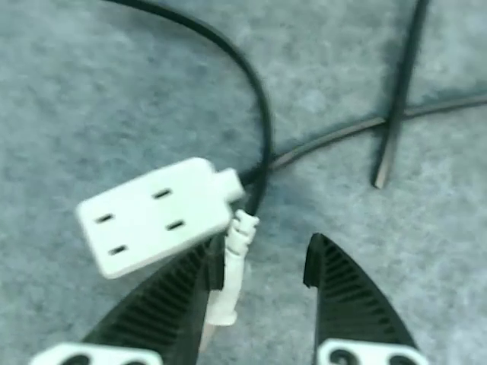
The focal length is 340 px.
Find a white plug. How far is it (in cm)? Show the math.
Location: (144, 220)
Endpoints: (88, 243), (239, 181)
Apparent span = √((239 − 88)² + (243 − 181)²) = 163 px
Actual span ≈ 5.6 cm
Depth = focal length × actual span ÷ apparent span = 340 × 5.6 ÷ 163 = 11.7 cm
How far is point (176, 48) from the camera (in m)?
0.135
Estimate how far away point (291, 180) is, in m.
0.131
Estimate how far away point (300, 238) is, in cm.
13.1
